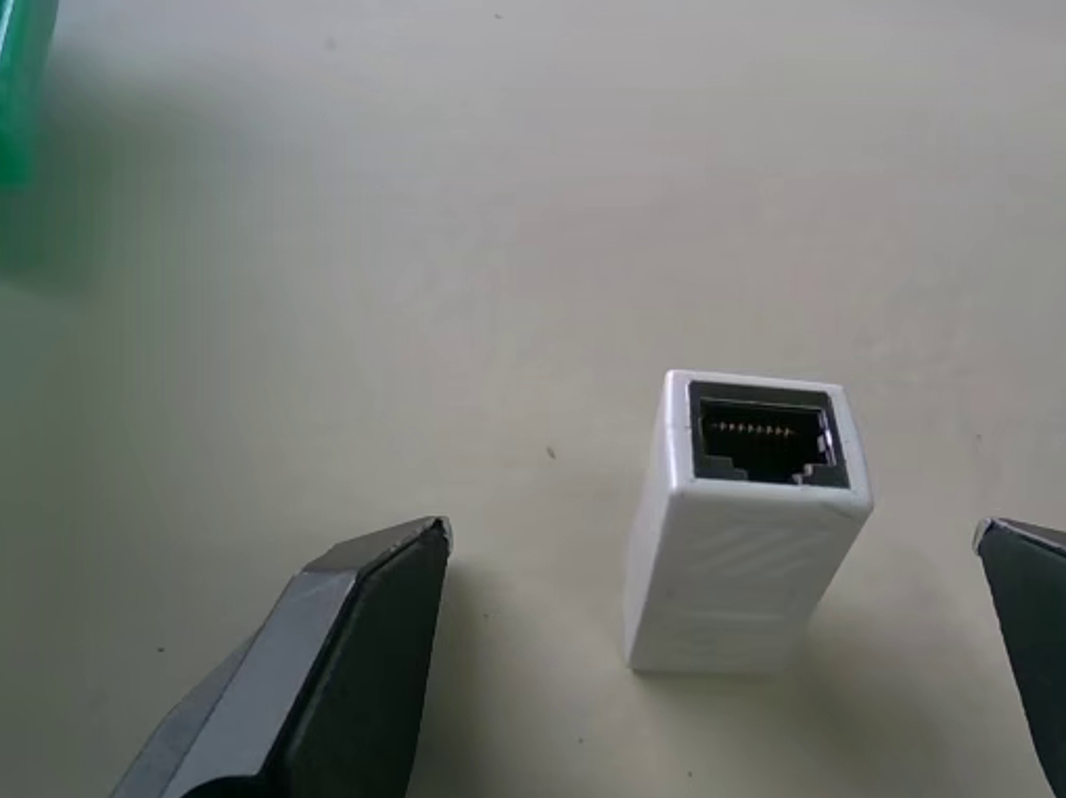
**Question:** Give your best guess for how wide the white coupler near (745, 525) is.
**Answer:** 0.024 meters

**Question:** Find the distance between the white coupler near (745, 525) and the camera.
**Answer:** 0.085 meters

